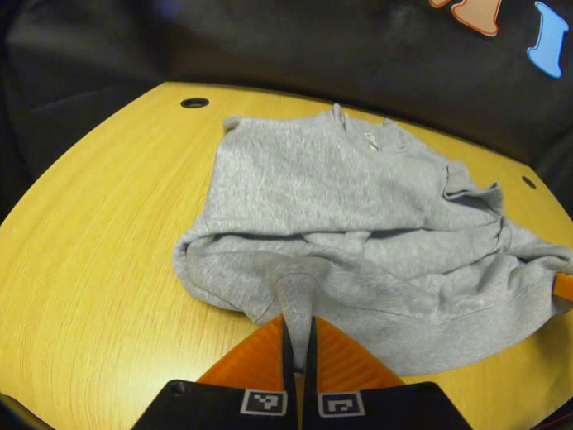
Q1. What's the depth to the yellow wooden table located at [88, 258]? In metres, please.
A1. Estimated at 0.191 m.

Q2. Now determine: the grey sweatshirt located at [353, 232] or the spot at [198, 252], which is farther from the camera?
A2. Probably the grey sweatshirt located at [353, 232].

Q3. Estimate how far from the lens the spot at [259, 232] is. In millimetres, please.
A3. Maybe 218 mm.

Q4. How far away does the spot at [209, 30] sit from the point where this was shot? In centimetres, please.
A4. The camera is 38.9 cm from the spot at [209, 30].

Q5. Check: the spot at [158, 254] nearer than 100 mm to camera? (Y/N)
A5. N.

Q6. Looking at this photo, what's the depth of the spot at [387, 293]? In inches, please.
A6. It's roughly 7.1 in from the lens.

